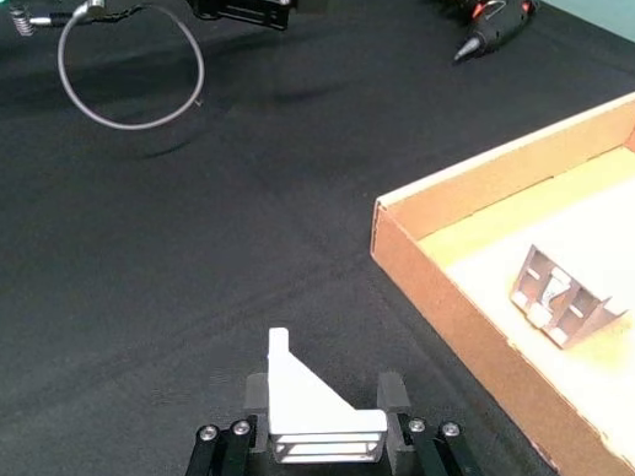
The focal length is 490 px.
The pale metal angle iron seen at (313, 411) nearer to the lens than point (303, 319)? yes
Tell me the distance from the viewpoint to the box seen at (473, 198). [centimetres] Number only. 26.8
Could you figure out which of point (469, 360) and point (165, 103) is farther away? point (165, 103)
